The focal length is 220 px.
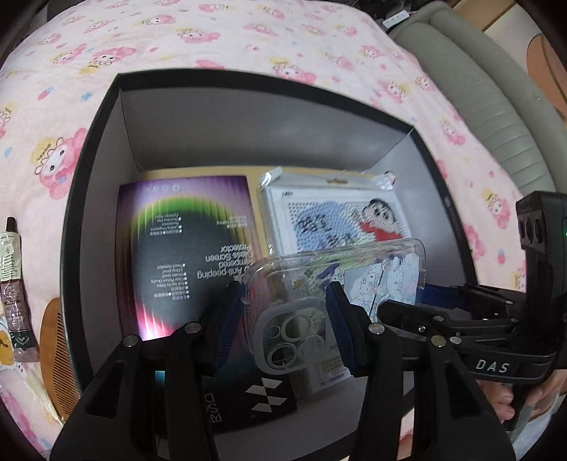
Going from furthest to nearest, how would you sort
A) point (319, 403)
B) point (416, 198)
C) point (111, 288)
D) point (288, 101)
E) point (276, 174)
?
1. point (416, 198)
2. point (276, 174)
3. point (288, 101)
4. point (319, 403)
5. point (111, 288)

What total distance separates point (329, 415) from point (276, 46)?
55.7cm

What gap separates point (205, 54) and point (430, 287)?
430mm

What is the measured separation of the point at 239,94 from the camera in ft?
0.453

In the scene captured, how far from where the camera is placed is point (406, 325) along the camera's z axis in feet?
0.395

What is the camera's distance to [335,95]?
0.158m

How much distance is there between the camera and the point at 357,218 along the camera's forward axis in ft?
0.667

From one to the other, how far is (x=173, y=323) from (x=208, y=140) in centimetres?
15.1

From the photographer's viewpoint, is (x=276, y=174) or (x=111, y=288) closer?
(x=111, y=288)

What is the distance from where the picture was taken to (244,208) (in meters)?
0.161

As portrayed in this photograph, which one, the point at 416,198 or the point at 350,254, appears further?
the point at 416,198

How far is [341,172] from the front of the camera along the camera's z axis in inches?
9.52

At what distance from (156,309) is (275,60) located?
409 mm

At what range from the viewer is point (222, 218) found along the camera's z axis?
152mm

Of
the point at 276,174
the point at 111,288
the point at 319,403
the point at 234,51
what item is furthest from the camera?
the point at 234,51

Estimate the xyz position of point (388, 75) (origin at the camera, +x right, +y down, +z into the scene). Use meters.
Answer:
(0.297, -0.435, 0.434)

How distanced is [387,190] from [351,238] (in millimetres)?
107

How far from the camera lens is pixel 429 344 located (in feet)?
0.200

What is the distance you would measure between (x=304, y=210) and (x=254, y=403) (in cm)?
15.7

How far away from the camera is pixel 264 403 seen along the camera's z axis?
0.114 meters

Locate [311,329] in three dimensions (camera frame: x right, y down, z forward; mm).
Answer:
(17, 58, 120)

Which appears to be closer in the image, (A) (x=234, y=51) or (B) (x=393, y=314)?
(B) (x=393, y=314)

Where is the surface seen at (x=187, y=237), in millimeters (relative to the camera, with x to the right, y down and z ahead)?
(-64, 4, 138)
